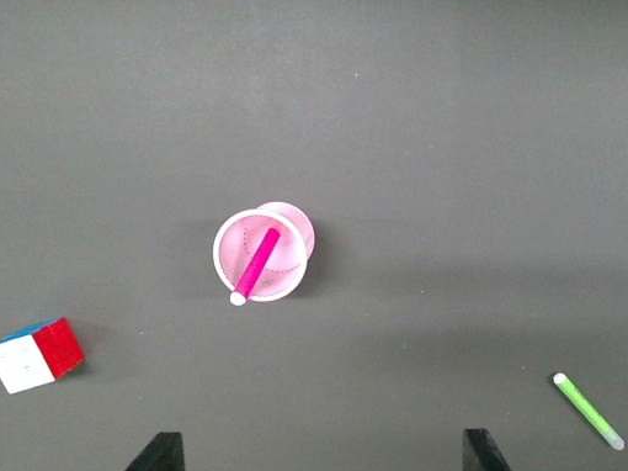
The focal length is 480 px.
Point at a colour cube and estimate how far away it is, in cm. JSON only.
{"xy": [38, 353], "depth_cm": 53.4}
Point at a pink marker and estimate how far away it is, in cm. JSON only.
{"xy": [241, 294], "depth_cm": 45.2}
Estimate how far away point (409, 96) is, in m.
0.51
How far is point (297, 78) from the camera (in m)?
0.51
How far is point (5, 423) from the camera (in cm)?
62.9
